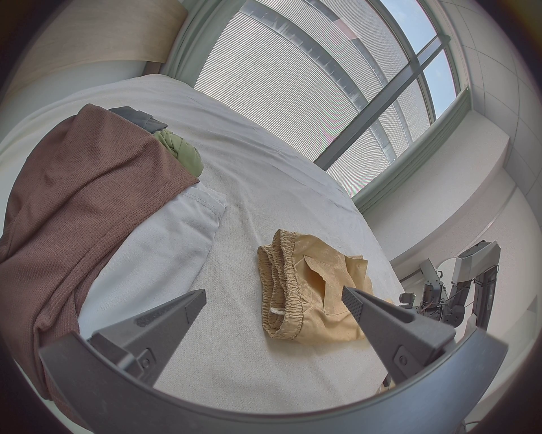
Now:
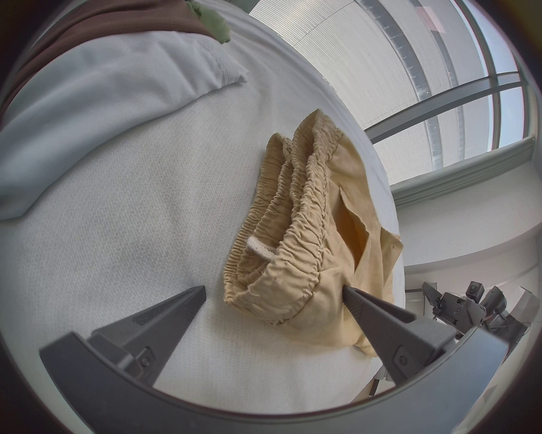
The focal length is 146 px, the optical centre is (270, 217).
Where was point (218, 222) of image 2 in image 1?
[252, 305]
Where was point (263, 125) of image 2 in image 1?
[249, 235]
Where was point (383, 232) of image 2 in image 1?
[347, 259]
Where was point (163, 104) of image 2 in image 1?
[202, 259]
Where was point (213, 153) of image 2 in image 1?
[235, 271]
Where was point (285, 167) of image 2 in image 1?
[273, 269]
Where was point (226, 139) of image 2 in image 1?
[236, 259]
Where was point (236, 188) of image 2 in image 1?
[252, 284]
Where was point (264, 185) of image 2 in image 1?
[264, 277]
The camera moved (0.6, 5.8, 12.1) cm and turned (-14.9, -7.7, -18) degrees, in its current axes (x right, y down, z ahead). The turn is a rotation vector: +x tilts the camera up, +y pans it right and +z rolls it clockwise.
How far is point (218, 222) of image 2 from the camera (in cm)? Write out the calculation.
In image 1: (252, 305)
Lens distortion: too large to triangulate
Depth by eye ~ 9.3 cm
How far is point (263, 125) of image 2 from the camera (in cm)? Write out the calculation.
In image 1: (249, 235)
Lens distortion: too large to triangulate
Depth by eye ~ 14.5 cm
